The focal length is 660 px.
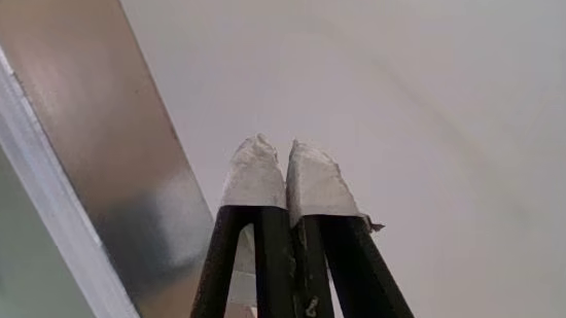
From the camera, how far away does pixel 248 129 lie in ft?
1.491

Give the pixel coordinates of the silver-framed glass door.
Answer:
(46, 115)

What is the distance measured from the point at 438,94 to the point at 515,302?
13.8 centimetres

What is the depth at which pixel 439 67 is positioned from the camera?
0.367 m

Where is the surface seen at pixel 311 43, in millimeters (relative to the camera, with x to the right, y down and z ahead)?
(16, -67, 400)

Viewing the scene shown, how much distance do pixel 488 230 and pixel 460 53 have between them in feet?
0.351

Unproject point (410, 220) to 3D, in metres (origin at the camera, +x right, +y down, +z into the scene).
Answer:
(0.078, 0.039, 0.423)

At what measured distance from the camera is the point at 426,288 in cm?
44.1

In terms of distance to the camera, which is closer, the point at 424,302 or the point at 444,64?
the point at 444,64

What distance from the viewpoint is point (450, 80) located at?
0.367 m

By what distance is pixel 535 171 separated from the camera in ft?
1.201

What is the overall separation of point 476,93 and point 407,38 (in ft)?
0.153

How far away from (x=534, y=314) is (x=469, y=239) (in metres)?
0.059

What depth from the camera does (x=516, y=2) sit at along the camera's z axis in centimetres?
33.2

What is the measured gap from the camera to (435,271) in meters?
0.431

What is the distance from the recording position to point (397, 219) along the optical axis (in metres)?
0.428
